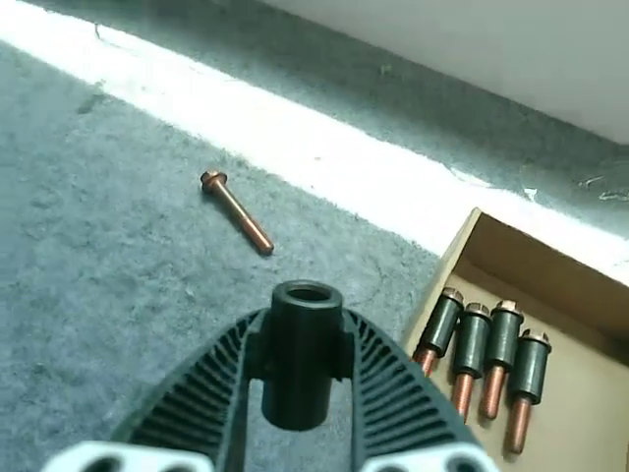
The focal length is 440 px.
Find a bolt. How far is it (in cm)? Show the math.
Location: (237, 210)
Edge pixels: (204, 172), (273, 247)
Span in pixels = √((273 - 204)² + (247 - 172)²) = 102 px
True span ≈ 7.6 cm
Distance = focal length × true span / span in pixels = 440 × 7.6 / 102 = 32.8 cm
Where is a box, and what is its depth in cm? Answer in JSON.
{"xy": [580, 325], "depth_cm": 31.2}
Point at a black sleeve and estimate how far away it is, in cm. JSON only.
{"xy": [303, 352], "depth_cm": 11.7}
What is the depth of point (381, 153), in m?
0.382
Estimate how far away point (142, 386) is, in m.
0.249
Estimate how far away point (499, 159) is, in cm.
39.9
